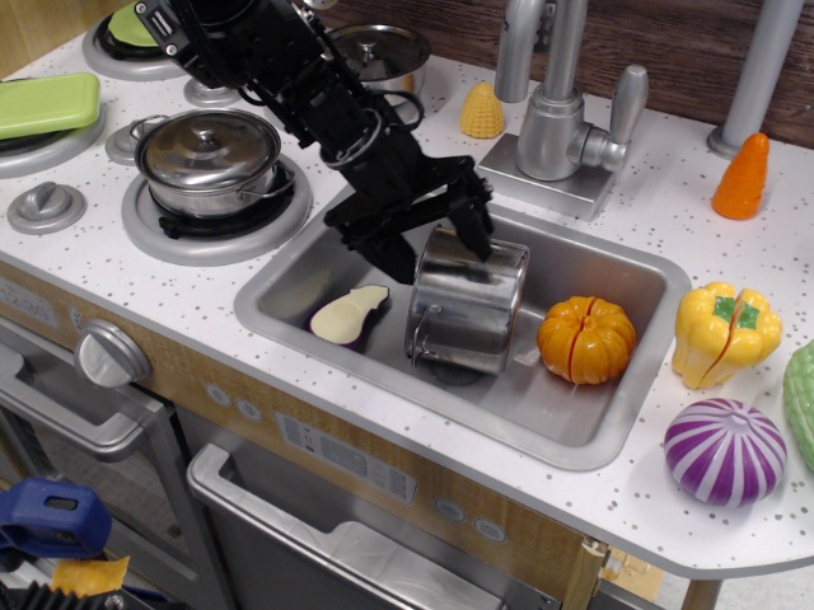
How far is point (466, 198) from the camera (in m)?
0.431
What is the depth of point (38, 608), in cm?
25.8
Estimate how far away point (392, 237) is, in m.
0.485
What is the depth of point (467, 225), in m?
0.442
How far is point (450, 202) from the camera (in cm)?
43.5
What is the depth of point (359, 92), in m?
0.407
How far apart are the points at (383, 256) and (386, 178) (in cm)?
6.1
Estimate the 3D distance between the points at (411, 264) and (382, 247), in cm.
3.4
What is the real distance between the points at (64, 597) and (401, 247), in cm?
29.1
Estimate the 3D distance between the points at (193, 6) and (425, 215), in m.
0.191
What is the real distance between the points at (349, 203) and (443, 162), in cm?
6.5
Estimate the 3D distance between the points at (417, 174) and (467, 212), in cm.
3.7
